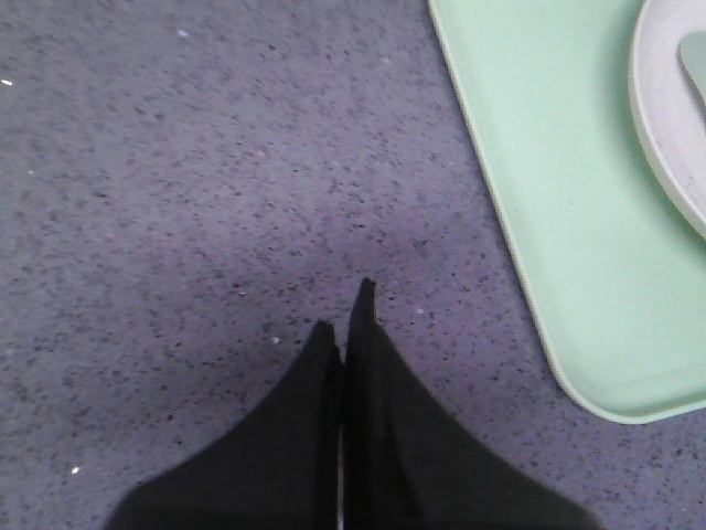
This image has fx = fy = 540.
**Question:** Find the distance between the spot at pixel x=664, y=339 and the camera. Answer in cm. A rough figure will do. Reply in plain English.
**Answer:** The spot at pixel x=664, y=339 appears at a camera distance of 26 centimetres.

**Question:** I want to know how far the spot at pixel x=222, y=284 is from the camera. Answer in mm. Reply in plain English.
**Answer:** Looking through the camera, the spot at pixel x=222, y=284 is about 259 millimetres away.

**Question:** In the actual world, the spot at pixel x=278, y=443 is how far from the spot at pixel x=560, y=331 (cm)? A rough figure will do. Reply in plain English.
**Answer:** The spot at pixel x=560, y=331 lies at a distance from the spot at pixel x=278, y=443 of about 22 centimetres.

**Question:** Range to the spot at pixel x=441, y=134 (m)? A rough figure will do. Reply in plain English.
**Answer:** The estimated depth of the spot at pixel x=441, y=134 from the camera is 0.29 metres.

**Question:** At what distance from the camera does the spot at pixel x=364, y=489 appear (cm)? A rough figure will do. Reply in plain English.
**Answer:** Measured from the camera, the spot at pixel x=364, y=489 is 8 centimetres away.

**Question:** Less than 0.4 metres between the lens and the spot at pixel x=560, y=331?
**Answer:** Yes.

